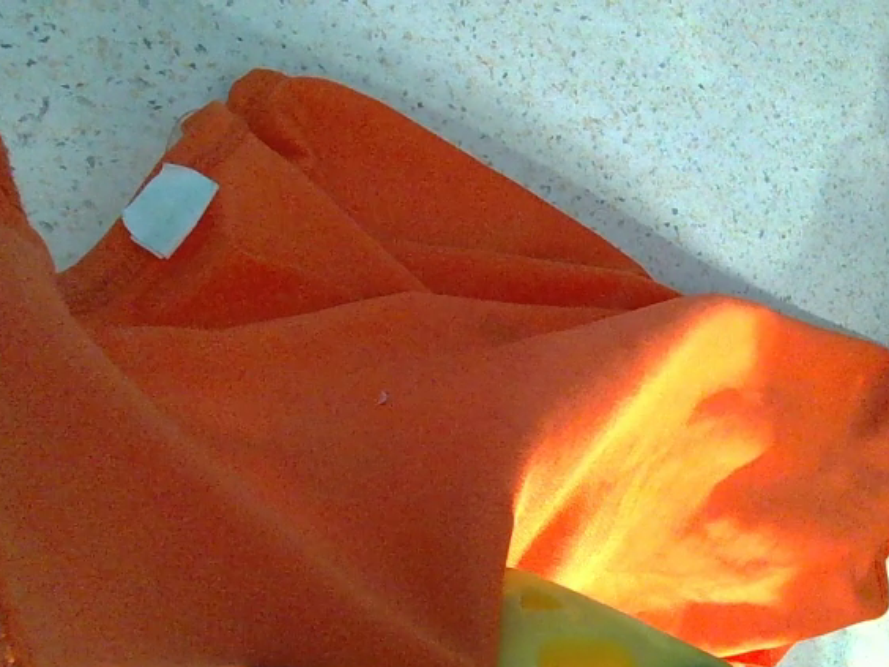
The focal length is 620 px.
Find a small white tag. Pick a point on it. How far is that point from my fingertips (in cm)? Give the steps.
Where the fingertips would meet: at (489, 603), depth ≈ 9.3 cm
Small white tag: at (171, 208), depth ≈ 20.0 cm
Ahead = object depth - fingertip depth = 20.0 - 9.3 = 10.7 cm
Right of the fingertips ≈ -10.3 cm
Down from the fingertips ≈ -9.0 cm
Total distance = √(ahead² + right² + down²) = √(10.7² + (-10.3)² + (-9.0)²) = 17.4 cm
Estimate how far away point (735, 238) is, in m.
0.353
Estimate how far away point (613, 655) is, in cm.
6.9
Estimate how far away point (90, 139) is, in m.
0.203
